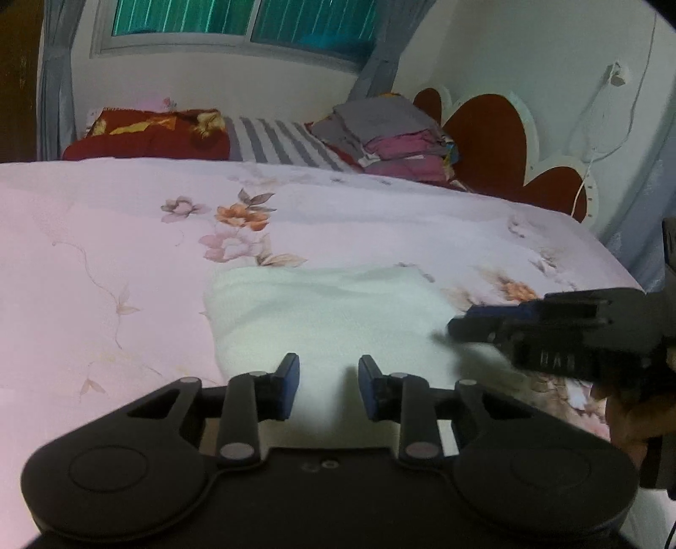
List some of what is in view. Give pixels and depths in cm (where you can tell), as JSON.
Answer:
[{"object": "white garment", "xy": [321, 313]}, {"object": "headboard", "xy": [490, 139], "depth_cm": 130.8}, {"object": "flowered bedspread", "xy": [106, 254], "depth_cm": 21.6}]

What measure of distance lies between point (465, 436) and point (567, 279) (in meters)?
0.596

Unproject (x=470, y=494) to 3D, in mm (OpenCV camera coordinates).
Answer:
(25, 38, 44)

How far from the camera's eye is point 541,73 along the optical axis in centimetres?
101.2

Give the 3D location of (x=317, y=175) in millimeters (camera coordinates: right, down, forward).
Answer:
(-22, -168, 455)

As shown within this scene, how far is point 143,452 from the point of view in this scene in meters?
0.053

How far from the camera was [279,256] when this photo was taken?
281mm

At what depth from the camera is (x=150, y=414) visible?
0.074 meters

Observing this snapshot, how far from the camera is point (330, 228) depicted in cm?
33.6

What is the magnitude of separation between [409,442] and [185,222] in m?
0.276

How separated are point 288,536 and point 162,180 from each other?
37.5 centimetres

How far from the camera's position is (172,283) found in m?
0.220

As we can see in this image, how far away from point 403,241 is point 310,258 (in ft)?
0.440

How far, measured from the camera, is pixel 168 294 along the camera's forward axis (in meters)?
0.212

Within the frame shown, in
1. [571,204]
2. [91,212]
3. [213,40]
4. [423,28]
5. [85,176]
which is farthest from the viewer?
[423,28]

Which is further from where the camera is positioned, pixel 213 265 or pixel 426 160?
pixel 426 160

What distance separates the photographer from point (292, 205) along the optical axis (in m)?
0.353

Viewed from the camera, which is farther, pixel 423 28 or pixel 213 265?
pixel 423 28
